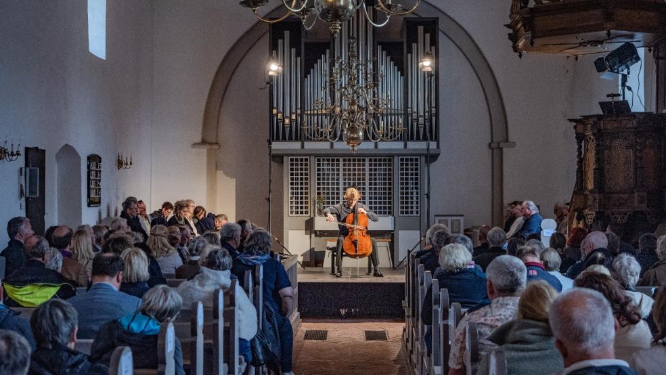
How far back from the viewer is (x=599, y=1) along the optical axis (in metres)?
7.17

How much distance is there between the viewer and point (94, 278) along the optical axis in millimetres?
4172

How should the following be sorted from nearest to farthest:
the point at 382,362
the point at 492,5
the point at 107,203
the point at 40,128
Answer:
1. the point at 382,362
2. the point at 40,128
3. the point at 107,203
4. the point at 492,5

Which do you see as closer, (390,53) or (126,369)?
(126,369)

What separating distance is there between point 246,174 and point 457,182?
3.99 meters

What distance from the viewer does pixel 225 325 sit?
16.3 ft

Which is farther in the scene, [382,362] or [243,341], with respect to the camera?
[382,362]

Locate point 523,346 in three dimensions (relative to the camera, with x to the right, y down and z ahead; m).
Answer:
(0.75, 0.63, 2.98)

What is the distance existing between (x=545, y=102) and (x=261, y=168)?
5.44 meters

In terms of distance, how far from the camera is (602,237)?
20.7 feet

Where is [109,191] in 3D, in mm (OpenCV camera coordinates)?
(-3468, 58, 11734)

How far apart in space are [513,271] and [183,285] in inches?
94.0

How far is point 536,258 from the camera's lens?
539 cm

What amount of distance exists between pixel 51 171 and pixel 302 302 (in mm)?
3660

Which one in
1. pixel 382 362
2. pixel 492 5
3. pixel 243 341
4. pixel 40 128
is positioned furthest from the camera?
pixel 492 5

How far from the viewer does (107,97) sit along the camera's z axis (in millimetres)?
11625

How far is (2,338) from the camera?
7.36 ft

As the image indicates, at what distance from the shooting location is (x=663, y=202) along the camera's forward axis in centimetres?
812

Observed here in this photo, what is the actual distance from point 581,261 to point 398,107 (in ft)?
23.2

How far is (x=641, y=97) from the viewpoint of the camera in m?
10.3

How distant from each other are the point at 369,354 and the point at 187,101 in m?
7.93

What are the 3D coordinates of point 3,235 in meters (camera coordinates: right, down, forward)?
(-3.62, 0.53, 8.29)

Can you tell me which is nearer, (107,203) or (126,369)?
(126,369)
